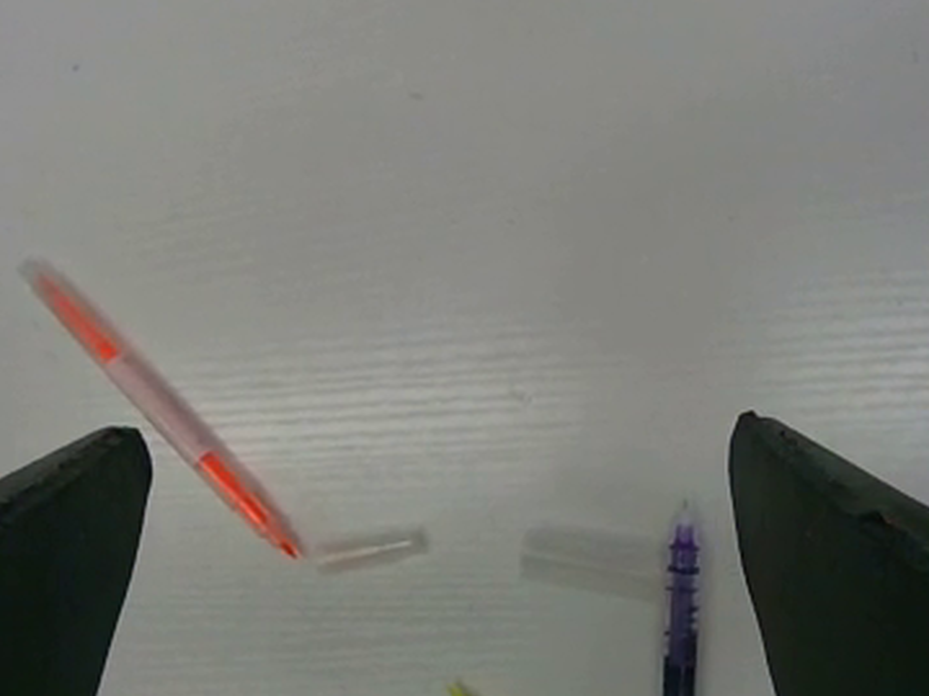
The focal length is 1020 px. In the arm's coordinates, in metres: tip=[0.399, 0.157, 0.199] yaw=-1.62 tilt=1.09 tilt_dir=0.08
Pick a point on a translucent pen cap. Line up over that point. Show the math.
Translucent pen cap: at (607, 563)
Spot straight below the gripper: (596, 484)
Offset right in the picture ≈ 0.002 m
Offset up in the picture ≈ -0.024 m
Picture right, in the arm's axes = (cos(yaw), sin(yaw)) = (cos(-1.62), sin(-1.62)) = (-0.049, -0.999)
Picture up, in the arm's axes = (-sin(yaw), cos(yaw)) = (0.999, -0.049)
Move = offset right × picture right + offset up × picture up = 0.002 × (-0.049, -0.999) + (-0.024) × (0.999, -0.049) = (-0.024, -0.001) m
Goal = tip + move = (0.399, 0.157) + (-0.024, -0.001) = (0.375, 0.156) m
Length of the move = √((-0.024)² + (-0.001)²) = 0.024 m
Lined up before moving (within 0.02 m)? 0.024 ≥ 0.02, so no
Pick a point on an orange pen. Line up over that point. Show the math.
Orange pen: at (119, 359)
Spot straight below the gripper: (596, 484)
Offset right in the picture ≈ -0.163 m
Offset up in the picture ≈ 0.045 m
Picture right, in the arm's axes = (cos(yaw), sin(yaw)) = (cos(-1.62), sin(-1.62)) = (-0.049, -0.999)
Picture up, in the arm's axes = (-sin(yaw), cos(yaw)) = (0.999, -0.049)
Move = offset right × picture right + offset up × picture up = -0.163 × (-0.049, -0.999) + 0.045 × (0.999, -0.049) = (0.053, 0.161) m
Goal = tip + move = (0.399, 0.157) + (0.053, 0.161) = (0.452, 0.318) m
Length of the move = √(0.053² + 0.161²) = 0.169 m
Lined up before moving (within 0.02 m)? 0.169 ≥ 0.02, so no
